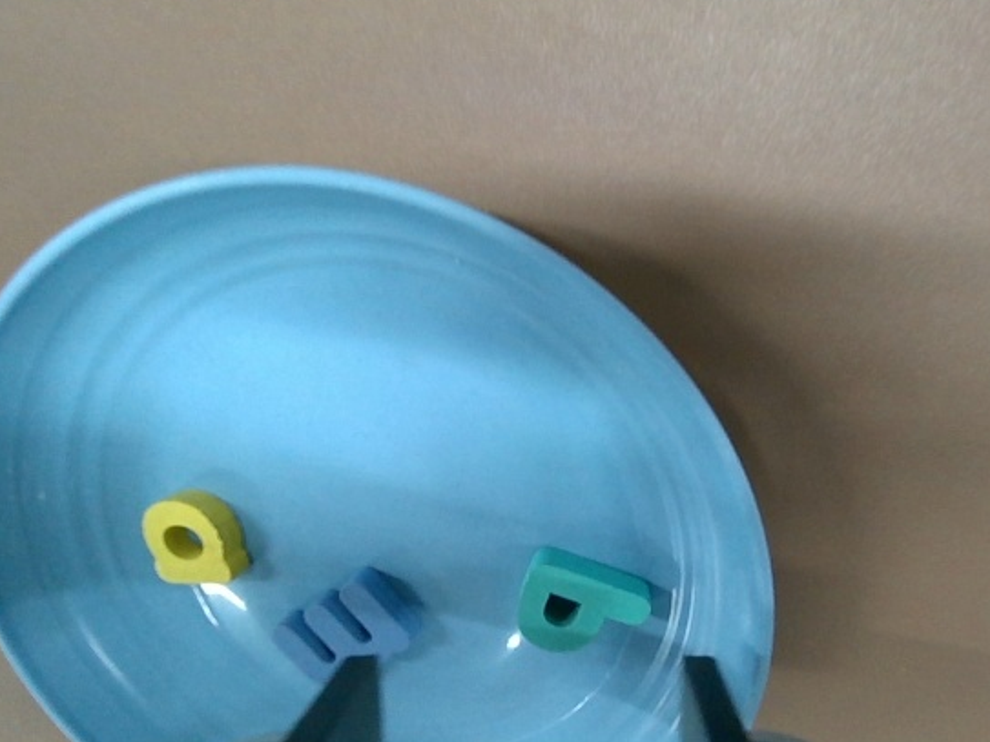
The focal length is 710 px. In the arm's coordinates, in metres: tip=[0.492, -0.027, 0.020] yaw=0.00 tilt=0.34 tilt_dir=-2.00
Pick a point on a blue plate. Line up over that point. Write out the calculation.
Blue plate: pixel (412, 396)
Spot straight below the gripper: (544, 632)
Error right in the image ≈ -0.032 m
Error up in the image ≈ 0.060 m
Image right, in the arm's axes = (cos(yaw), sin(yaw)) = (cos(0.00), sin(0.00)) = (1.000, 0.000)
Image up, in the arm's axes = (-sin(yaw), cos(yaw)) = (0.000, 1.000)
Move = error right · image right + error up · image up = -0.032 · (1.000, 0.000) + 0.060 · (0.000, 1.000) = (-0.032, 0.060) m
Target = tip + move = (0.492, -0.027) + (-0.032, 0.060) = (0.460, 0.033) m
Distance to move = √((-0.032)² + 0.060²) = 0.068 m
Lined up before the move (within 0.02 m)? 0.068 ≥ 0.02, so no
